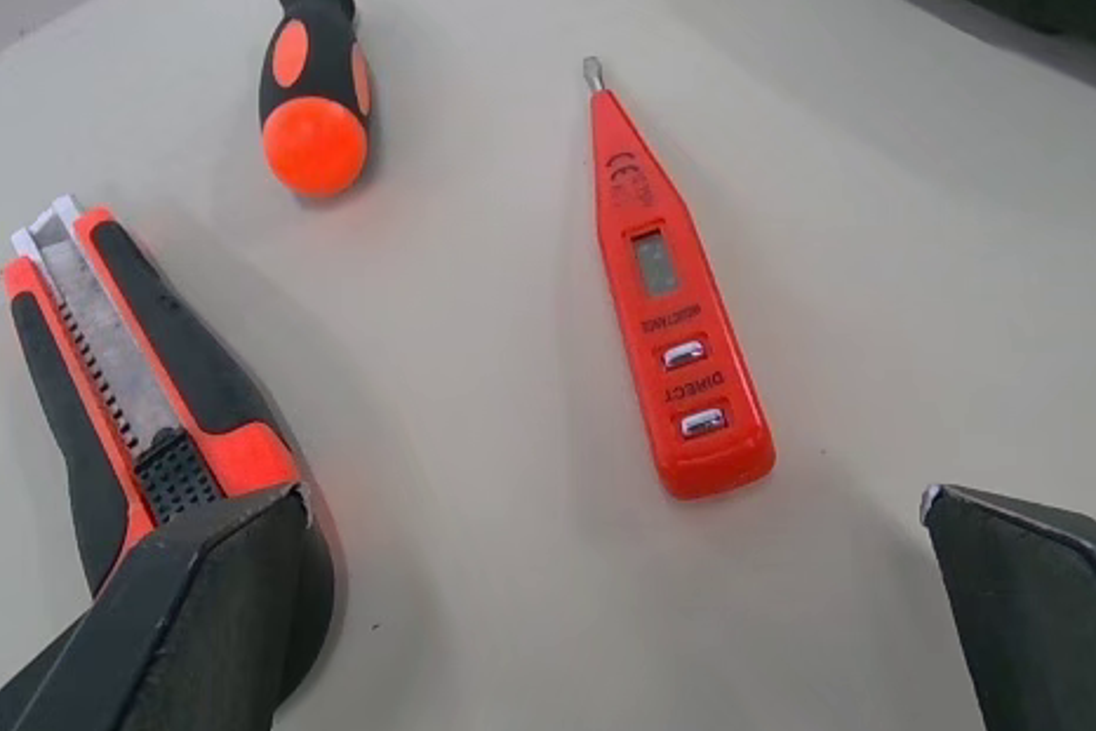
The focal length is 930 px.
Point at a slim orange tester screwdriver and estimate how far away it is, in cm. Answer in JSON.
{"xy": [699, 405], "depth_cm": 13.1}
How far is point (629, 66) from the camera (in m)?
0.19
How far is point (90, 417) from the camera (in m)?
0.16
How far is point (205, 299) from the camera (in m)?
0.18
